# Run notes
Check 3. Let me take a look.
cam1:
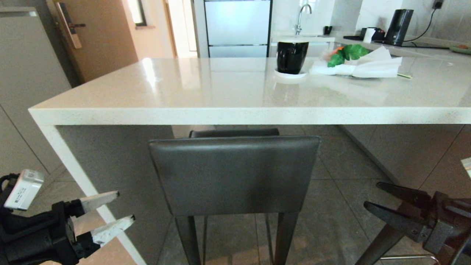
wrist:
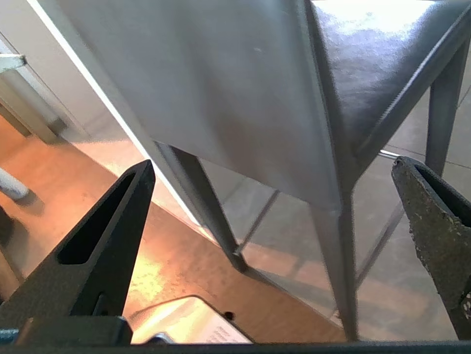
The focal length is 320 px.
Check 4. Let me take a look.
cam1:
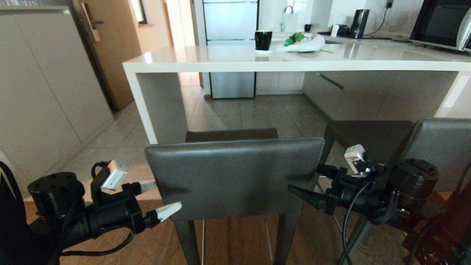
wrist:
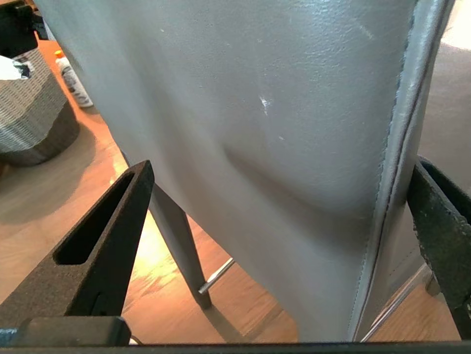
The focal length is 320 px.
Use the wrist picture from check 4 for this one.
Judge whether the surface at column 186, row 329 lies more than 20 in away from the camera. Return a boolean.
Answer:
true
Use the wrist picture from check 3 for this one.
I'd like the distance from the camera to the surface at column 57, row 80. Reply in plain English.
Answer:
The distance from the camera to the surface at column 57, row 80 is 60.0 in.
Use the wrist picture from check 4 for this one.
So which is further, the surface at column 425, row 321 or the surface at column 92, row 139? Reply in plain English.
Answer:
When the surface at column 425, row 321 and the surface at column 92, row 139 are compared by camera distance, the farther is the surface at column 92, row 139.
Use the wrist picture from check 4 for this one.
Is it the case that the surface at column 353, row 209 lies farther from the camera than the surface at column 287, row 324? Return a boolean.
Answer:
false
